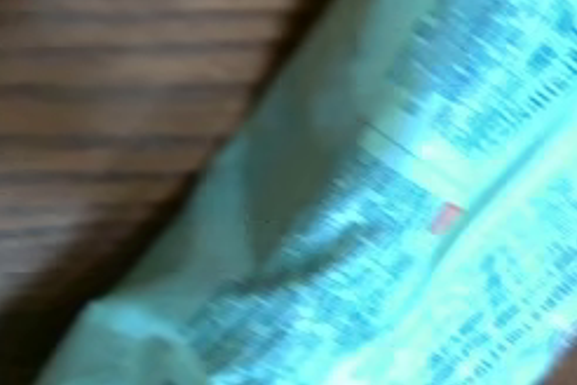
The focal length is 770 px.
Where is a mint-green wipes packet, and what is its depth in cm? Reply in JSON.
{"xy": [449, 184], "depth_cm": 10.1}
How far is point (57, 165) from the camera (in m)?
0.113
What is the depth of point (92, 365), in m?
0.112
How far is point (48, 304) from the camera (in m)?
0.124
